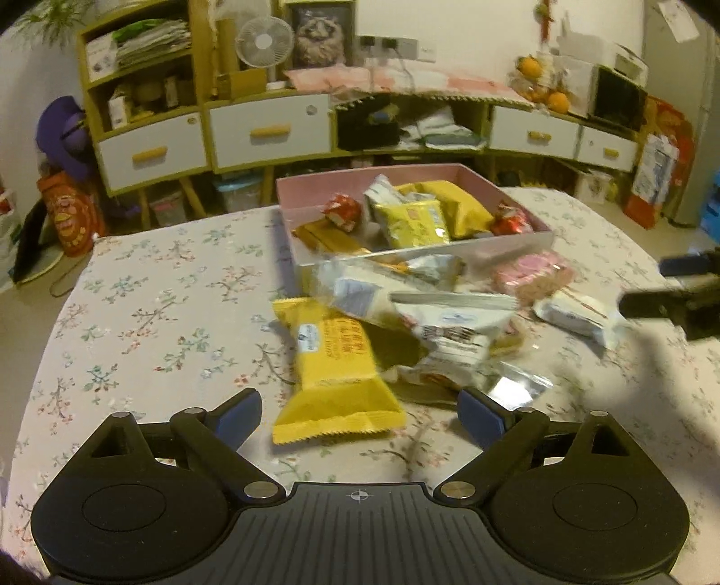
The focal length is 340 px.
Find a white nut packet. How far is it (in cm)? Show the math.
Location: (456, 326)
Opposite edges: (454, 293), (454, 388)
Size in the image = 388 − 293 = 95 px
Real size ≈ 5.9 cm
Depth = focal length × real size / size in the image = 340 × 5.9 / 95 = 21.1 cm
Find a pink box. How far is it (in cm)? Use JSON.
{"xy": [303, 195], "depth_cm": 39.9}
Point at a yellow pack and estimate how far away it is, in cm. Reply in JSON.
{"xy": [341, 393], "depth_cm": 18.0}
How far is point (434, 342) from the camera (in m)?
0.18
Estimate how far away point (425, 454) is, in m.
0.19
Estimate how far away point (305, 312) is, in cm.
22.1
